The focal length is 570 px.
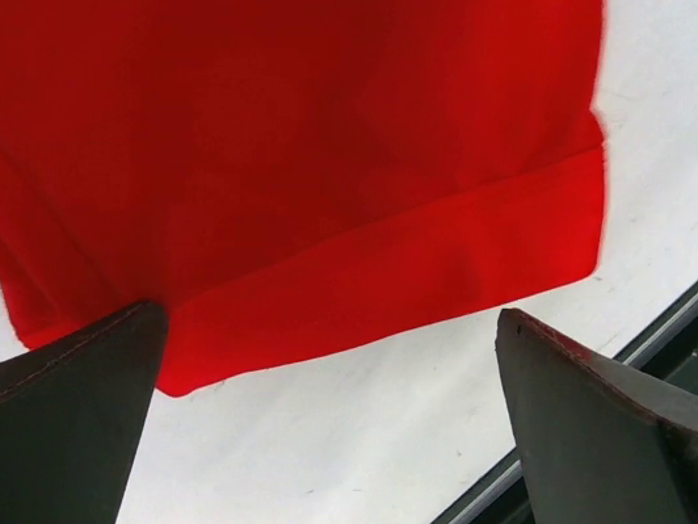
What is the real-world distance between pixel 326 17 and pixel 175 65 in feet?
0.126

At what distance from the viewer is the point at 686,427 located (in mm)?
72

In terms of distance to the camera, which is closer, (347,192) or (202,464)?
(347,192)

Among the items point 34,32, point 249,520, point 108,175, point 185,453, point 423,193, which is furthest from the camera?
point 249,520

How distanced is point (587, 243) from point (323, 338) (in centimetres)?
9.4

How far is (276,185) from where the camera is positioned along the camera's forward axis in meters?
0.157

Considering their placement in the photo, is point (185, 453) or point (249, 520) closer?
point (185, 453)

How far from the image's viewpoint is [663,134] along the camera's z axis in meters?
0.187

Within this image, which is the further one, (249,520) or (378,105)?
(249,520)

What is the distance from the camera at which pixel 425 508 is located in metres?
0.263

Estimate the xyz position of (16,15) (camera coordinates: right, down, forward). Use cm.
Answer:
(-7.4, -5.5, 12.4)

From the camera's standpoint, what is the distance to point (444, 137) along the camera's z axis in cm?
16.0

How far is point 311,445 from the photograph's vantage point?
22.2 cm

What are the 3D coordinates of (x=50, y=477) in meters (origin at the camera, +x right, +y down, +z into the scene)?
(-0.050, 0.036, 0.095)

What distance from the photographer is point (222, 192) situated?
155 mm

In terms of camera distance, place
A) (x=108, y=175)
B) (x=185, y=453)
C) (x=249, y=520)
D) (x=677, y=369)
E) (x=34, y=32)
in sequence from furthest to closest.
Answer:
1. (x=677, y=369)
2. (x=249, y=520)
3. (x=185, y=453)
4. (x=108, y=175)
5. (x=34, y=32)

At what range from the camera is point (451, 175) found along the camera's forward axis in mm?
166

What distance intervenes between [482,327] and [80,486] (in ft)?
0.482

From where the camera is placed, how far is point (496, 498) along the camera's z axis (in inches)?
10.80

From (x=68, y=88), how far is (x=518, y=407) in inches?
5.10

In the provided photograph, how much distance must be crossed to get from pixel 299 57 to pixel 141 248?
6.8 cm

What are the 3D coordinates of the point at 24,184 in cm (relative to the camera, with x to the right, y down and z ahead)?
(-8.3, -2.0, 14.3)

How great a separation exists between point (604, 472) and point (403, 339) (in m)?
0.120
